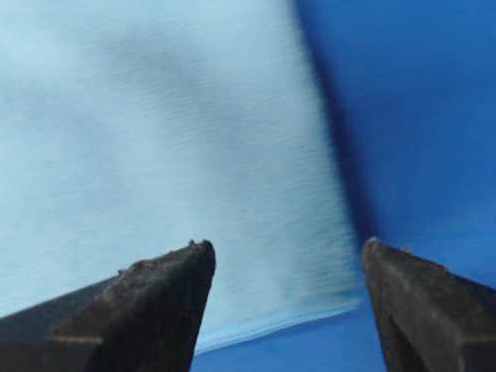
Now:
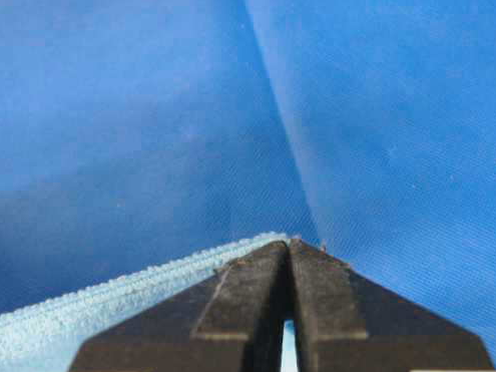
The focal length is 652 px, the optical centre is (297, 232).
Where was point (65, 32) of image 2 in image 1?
out of view
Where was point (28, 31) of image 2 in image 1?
out of view
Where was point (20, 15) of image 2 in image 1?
out of view
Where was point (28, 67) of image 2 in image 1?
out of view
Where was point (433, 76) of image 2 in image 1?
out of view
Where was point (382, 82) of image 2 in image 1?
out of view
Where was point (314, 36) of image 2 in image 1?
out of view
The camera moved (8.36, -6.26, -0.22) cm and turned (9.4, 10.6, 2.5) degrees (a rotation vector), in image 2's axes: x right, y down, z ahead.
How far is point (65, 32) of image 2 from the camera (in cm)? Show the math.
In image 1: out of view, so can't triangulate
Depth by eye ≈ 26.1 cm
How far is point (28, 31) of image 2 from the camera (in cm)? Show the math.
In image 1: out of view, so can't triangulate
Depth by eye ≈ 26.0 cm
